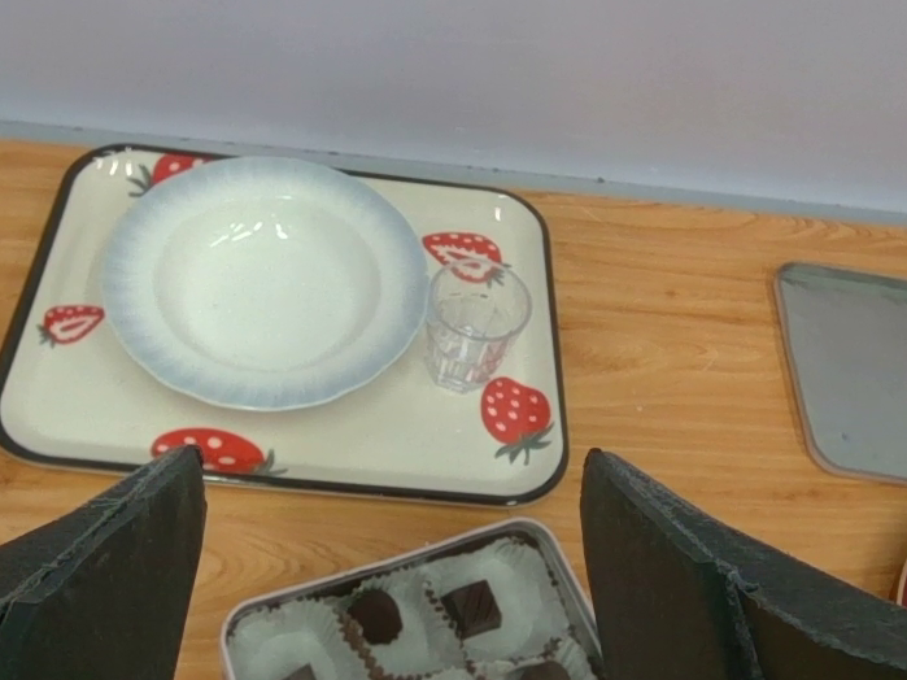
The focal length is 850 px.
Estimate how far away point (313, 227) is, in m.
0.593
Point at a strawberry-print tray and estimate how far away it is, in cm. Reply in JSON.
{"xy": [415, 441], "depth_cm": 53.5}
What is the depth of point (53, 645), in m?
0.083
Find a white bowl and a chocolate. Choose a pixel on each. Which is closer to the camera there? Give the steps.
White bowl: pixel (265, 286), depth ≈ 56.9 cm
Chocolate: pixel (472, 607), depth ≈ 45.1 cm
Compare the depths: 45.1 < 56.9
Closer: chocolate
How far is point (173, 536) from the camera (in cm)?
12.6
